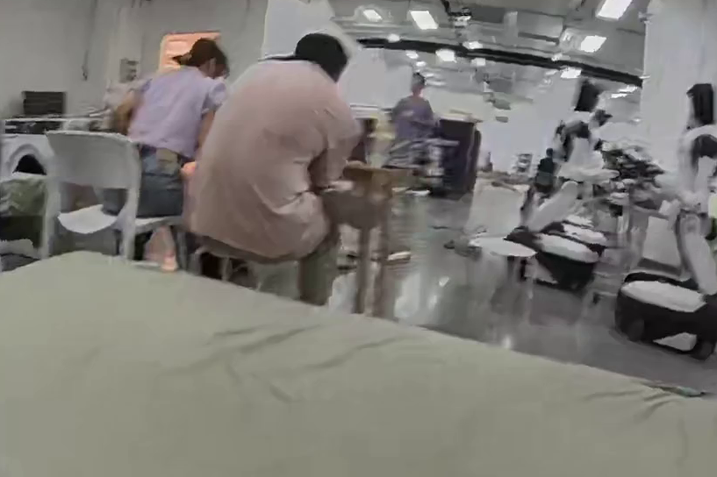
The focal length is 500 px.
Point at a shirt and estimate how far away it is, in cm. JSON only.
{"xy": [283, 136], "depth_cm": 135.2}
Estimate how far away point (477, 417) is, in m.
0.671
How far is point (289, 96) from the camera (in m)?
1.345
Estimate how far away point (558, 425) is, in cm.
65.8
